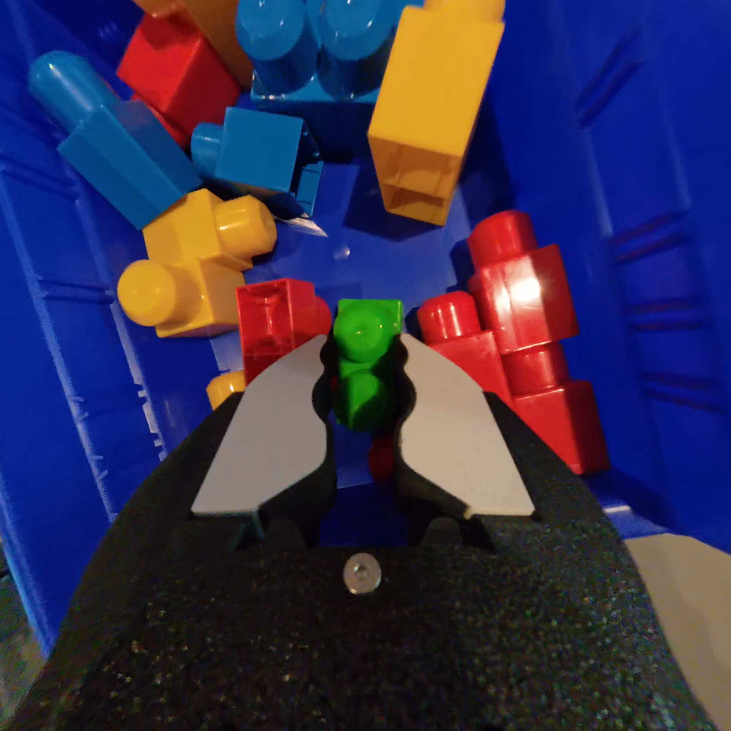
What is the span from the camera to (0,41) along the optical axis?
4.74 inches

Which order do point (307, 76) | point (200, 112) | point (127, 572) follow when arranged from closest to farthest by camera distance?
1. point (127, 572)
2. point (307, 76)
3. point (200, 112)

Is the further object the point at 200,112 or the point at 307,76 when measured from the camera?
the point at 200,112

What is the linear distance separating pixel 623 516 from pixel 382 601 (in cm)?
11.4

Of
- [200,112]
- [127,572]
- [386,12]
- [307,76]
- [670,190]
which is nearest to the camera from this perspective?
[127,572]

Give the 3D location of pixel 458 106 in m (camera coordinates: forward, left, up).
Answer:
(0.094, -0.029, 0.079)

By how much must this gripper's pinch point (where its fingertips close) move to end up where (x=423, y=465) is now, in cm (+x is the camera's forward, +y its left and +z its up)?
(-7.1, -1.4, -3.3)

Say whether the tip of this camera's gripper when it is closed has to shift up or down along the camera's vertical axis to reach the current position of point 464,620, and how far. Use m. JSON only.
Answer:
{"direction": "down", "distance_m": 0.047}

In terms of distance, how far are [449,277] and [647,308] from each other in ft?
0.269

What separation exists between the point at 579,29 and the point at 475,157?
6.1cm

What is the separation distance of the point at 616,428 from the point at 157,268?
196mm

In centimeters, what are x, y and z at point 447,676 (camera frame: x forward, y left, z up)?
(4.0, -1.1, -4.1)

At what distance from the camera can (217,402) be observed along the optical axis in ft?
0.516

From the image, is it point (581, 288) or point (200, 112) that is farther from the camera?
point (200, 112)

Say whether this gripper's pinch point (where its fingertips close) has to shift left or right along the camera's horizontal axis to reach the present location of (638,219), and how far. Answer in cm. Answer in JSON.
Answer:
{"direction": "right", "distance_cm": 8.1}

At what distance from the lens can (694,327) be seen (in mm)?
84

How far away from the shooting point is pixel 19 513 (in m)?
0.094

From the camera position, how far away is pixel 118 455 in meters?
0.123

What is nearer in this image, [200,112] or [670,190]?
[670,190]

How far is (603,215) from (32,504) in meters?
0.207

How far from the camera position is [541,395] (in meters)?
0.129

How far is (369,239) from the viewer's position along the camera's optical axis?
6.48 inches

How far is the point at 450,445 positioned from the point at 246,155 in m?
0.151

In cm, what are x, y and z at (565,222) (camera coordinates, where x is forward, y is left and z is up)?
(12.0, -7.8, 5.6)

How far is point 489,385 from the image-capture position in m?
0.132

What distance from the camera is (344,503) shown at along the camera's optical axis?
0.163m

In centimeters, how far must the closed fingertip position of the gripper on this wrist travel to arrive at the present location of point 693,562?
20.2
